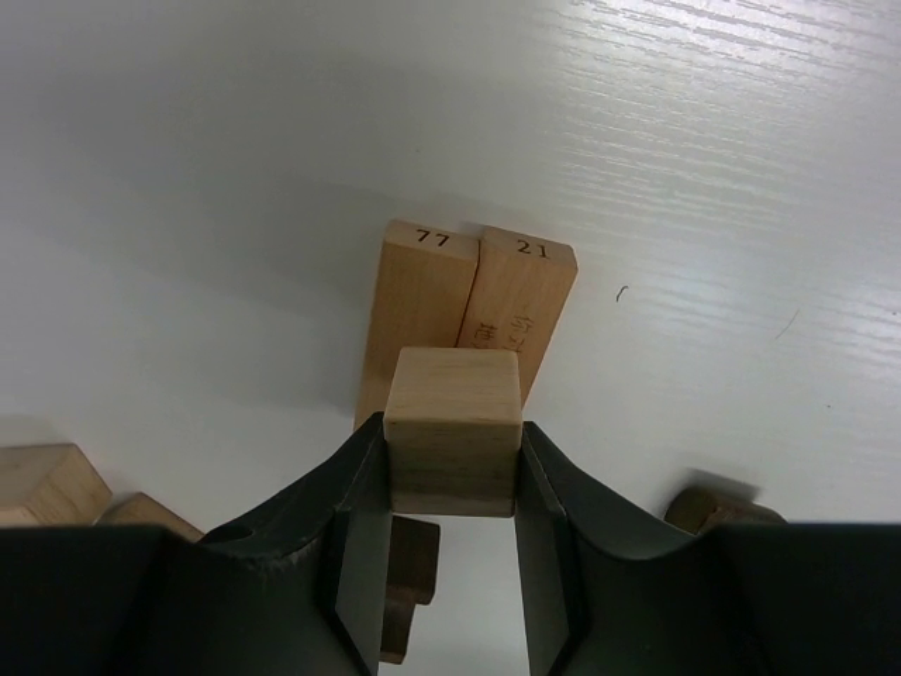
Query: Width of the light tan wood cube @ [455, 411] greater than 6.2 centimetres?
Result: no
